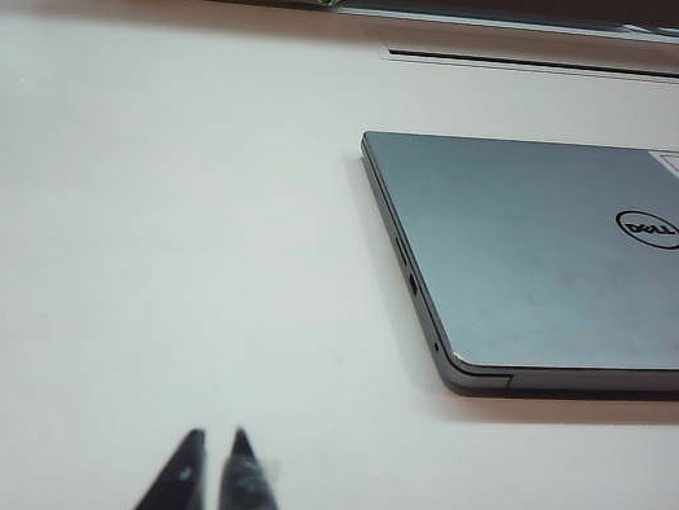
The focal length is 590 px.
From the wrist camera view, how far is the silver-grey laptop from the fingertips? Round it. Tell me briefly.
That's about 12 inches.
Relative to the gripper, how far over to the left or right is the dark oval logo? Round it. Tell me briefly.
From here, 9 inches right.
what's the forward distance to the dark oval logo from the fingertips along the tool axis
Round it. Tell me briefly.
Around 10 inches to go.
